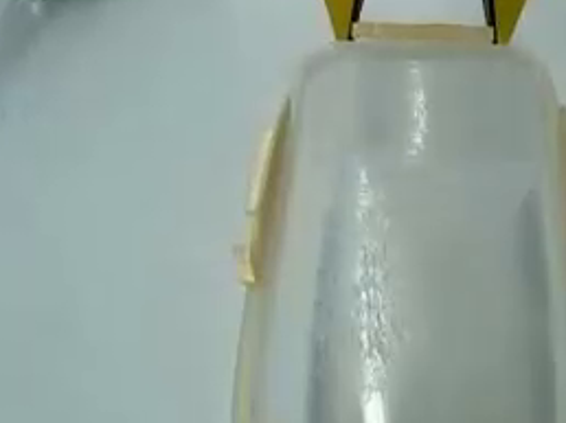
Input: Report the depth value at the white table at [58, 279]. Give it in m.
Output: 0.294m
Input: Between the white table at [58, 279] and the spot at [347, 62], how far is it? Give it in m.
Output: 0.237m
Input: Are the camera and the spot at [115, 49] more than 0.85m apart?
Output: no
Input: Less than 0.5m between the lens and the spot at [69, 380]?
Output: yes
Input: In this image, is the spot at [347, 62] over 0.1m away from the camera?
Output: yes
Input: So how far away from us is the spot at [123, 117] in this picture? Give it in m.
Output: 0.364m
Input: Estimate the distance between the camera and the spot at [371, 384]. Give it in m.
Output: 0.164m
